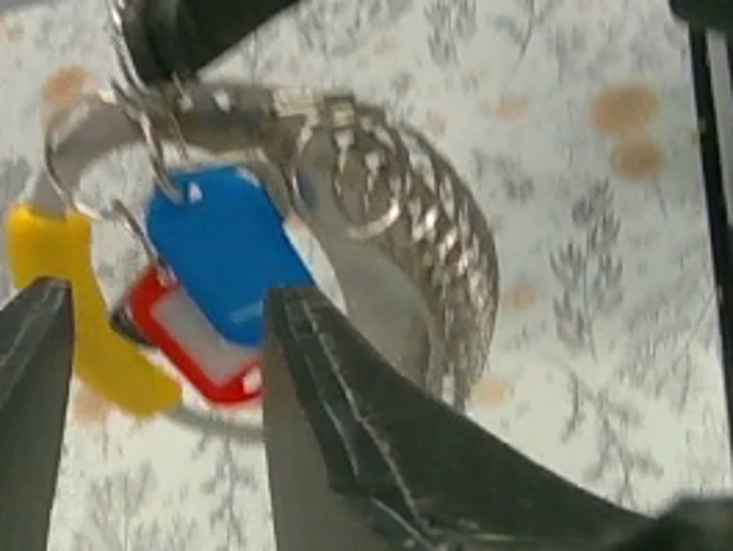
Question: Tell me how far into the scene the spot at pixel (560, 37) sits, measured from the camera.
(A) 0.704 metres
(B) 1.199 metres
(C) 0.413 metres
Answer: A

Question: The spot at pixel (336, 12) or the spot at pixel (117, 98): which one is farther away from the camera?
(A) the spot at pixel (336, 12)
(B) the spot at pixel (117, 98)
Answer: A

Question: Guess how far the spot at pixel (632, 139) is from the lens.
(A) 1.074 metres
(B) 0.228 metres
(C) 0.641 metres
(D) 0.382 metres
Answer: C

